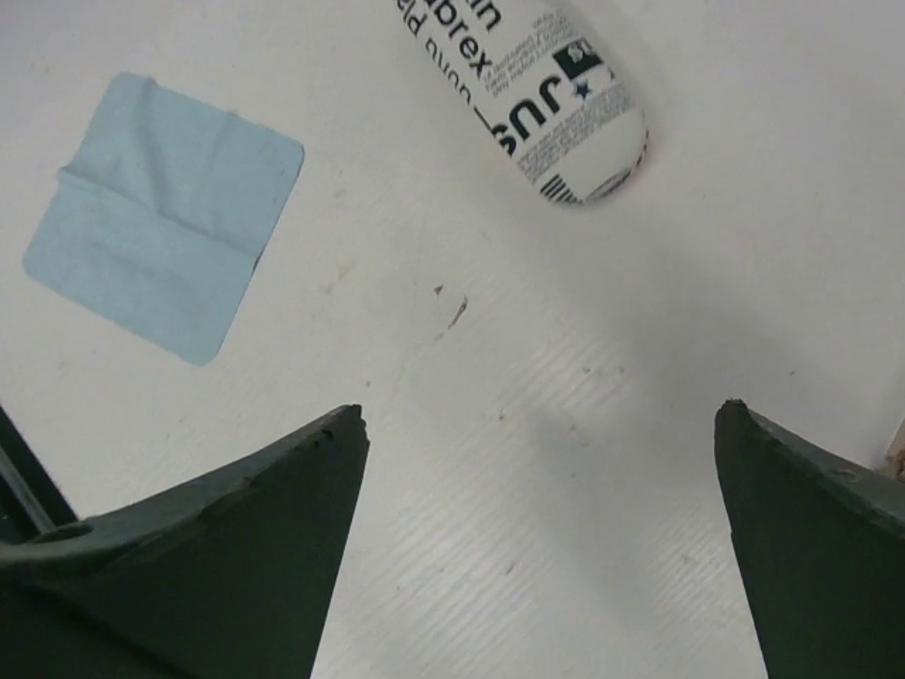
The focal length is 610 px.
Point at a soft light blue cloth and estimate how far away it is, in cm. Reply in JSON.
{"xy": [178, 177], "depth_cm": 34.4}
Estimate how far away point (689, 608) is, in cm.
27.8
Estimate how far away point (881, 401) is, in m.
0.273
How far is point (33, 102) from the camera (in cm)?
36.6
